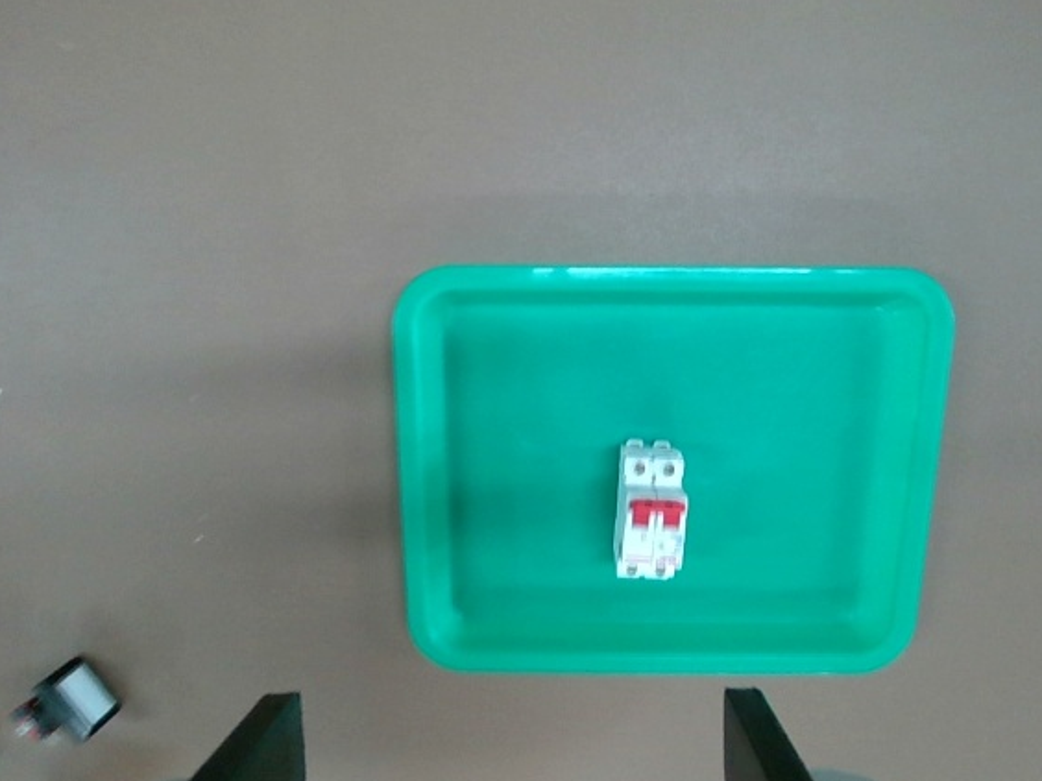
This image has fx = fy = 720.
In physical terms, which is narrower: the green tray at column 797, row 383 or the breaker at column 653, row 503?
breaker
Which 3D move takes the breaker at column 653, row 503 to the green tray at column 797, row 383, stated as camera left/right, up/down and forward/back distances? Give it in centimetres. Use signs: + is right and down and forward.
9.8, -7.2, 4.9
